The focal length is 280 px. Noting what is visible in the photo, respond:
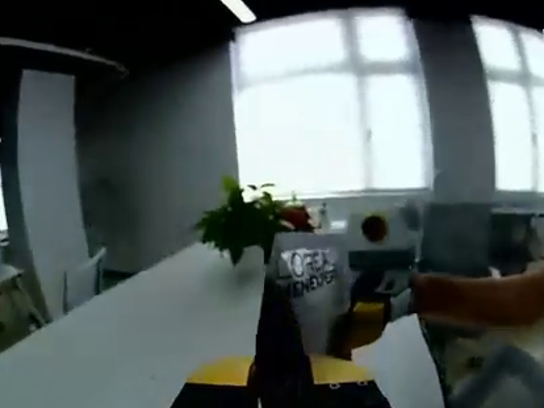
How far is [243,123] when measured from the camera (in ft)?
8.245

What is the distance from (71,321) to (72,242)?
191.6 centimetres

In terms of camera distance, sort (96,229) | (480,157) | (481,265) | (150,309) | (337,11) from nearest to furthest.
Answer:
(150,309) → (481,265) → (480,157) → (337,11) → (96,229)

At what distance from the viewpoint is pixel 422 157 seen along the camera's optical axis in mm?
2146

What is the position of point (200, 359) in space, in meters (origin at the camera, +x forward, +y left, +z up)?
(0.555, 0.167, -0.355)

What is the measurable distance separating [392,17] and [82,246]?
371.9cm

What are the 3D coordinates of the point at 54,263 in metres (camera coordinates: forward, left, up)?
(1.930, 1.995, -0.478)

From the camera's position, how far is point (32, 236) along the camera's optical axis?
170.1 cm

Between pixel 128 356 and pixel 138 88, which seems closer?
pixel 128 356

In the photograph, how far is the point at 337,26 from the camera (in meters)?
2.159

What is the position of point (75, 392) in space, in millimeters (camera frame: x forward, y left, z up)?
(396, 447, -404)

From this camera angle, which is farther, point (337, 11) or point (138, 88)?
point (138, 88)

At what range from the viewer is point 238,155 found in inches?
98.35

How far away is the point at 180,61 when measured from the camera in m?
2.484

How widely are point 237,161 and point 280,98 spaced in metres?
0.699

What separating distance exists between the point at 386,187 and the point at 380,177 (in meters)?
0.107

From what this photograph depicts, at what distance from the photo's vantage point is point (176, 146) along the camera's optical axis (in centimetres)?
259.1

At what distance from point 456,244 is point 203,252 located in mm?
1512

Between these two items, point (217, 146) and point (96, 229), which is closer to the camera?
point (217, 146)

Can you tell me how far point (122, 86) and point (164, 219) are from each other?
1647mm

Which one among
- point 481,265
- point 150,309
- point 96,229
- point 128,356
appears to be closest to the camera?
point 128,356

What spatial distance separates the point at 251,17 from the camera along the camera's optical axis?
2113mm

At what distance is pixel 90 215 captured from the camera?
114.95 inches
